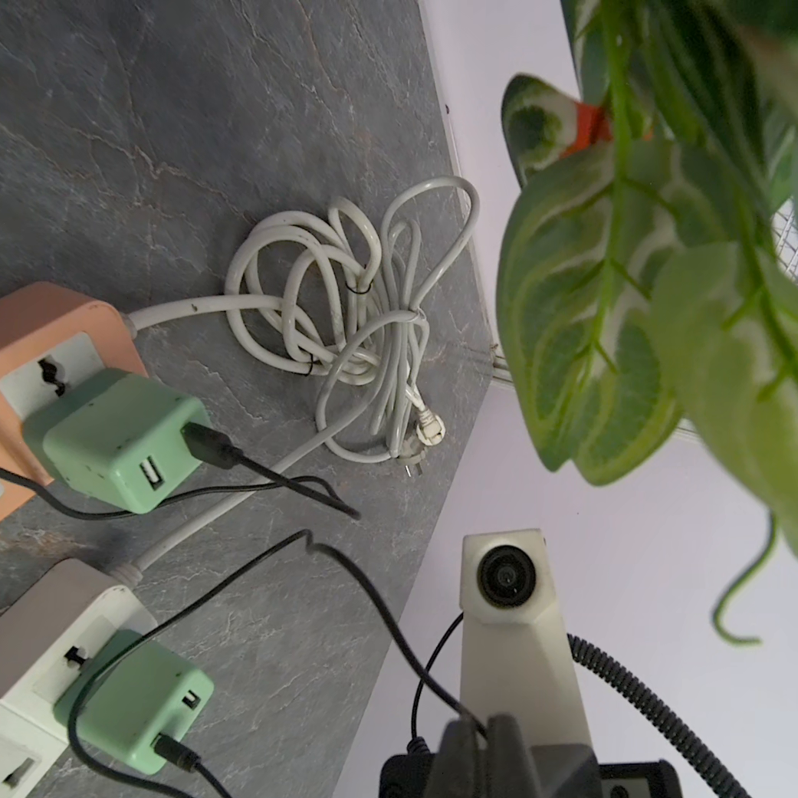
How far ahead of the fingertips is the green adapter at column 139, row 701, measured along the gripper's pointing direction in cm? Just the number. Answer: 8.7
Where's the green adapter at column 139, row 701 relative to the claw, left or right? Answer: left
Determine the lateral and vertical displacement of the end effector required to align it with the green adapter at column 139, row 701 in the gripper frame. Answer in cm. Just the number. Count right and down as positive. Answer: -13.8, 9.8
